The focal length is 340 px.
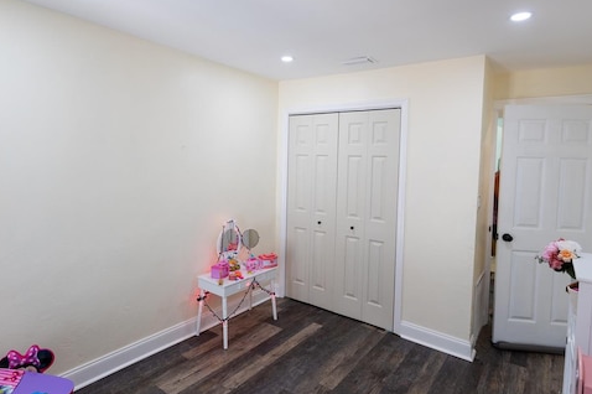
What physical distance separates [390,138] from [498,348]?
6.59ft

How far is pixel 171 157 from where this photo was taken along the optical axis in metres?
2.72

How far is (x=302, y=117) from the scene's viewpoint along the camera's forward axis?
12.1 feet

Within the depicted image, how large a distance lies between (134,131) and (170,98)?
1.39ft

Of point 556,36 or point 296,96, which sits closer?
point 556,36

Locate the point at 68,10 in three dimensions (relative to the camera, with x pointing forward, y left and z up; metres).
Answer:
(1.92, 1.39, 1.14)

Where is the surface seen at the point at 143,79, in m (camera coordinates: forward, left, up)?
(2.45, 1.15, 0.88)

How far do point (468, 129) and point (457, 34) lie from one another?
0.82 meters

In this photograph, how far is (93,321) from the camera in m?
2.33

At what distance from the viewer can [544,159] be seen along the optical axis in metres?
3.07

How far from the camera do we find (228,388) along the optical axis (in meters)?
2.42

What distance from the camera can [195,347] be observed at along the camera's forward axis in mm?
2884

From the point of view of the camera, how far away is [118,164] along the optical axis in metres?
2.36

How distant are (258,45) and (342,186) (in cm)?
163

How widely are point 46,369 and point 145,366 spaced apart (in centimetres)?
72

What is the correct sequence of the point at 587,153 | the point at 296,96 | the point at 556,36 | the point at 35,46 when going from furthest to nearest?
the point at 296,96, the point at 587,153, the point at 556,36, the point at 35,46

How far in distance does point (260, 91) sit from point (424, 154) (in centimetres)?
172

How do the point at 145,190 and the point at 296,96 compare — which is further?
the point at 296,96

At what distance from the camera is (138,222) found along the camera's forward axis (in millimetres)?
2530

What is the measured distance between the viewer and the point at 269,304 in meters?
3.85

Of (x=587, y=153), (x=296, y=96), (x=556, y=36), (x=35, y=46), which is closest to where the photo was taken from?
(x=35, y=46)

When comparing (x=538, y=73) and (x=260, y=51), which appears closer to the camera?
(x=260, y=51)

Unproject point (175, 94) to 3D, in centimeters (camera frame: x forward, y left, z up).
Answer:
(269, 99, 84)
